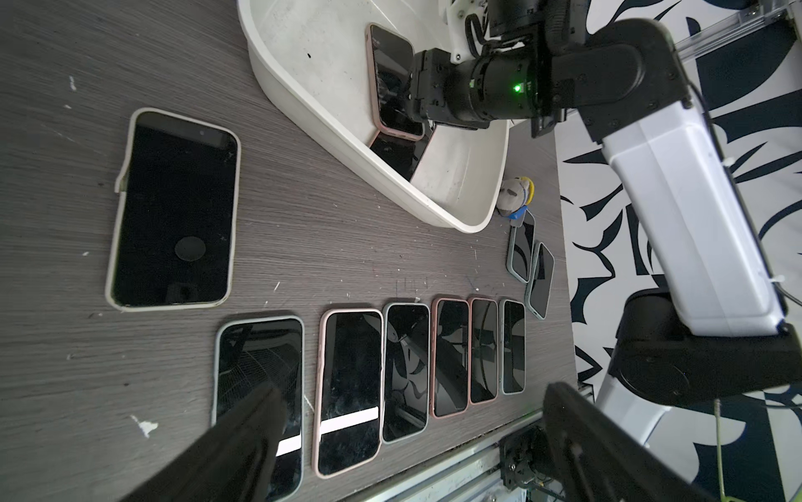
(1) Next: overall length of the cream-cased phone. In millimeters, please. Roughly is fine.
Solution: My estimate is 157 mm.
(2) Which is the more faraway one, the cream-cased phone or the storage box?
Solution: The storage box lies farther out.
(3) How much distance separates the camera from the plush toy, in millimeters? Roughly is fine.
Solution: That's 507 mm.
